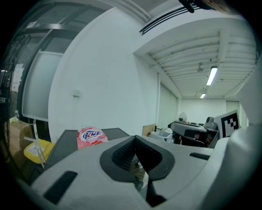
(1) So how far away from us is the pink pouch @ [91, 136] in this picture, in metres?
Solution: 0.35 m
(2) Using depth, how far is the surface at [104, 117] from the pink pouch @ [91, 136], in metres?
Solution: 0.55 m
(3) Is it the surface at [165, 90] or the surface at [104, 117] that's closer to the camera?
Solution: the surface at [104, 117]
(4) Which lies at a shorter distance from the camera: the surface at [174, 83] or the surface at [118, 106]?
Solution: the surface at [118, 106]
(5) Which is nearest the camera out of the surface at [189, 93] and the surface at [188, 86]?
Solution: the surface at [188, 86]
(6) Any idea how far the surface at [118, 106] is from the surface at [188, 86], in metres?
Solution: 3.72 m
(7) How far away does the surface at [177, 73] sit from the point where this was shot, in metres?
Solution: 1.94 m
